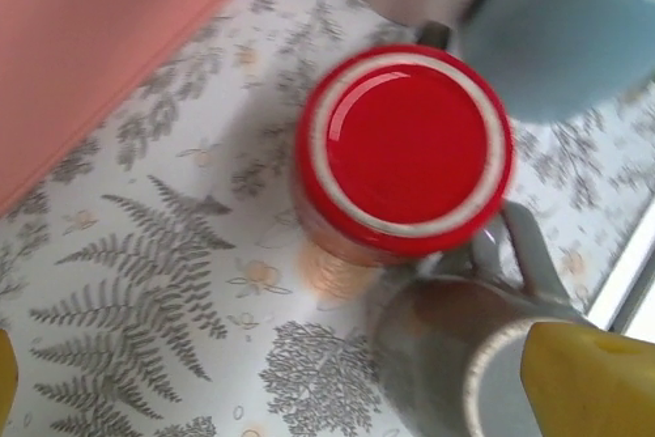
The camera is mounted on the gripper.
**The pink tray @ (8, 5) stays put; if you carried the red mug @ (403, 148) there, would you move it right or left across the image?**
left

**Relative position in the image: is the teal mug @ (569, 28) right or left of the red mug @ (403, 148)?**
right

**Judging by the image, which way, down or up, should the red mug @ (403, 148) go to reach the pink tray @ (8, 5)?**
up

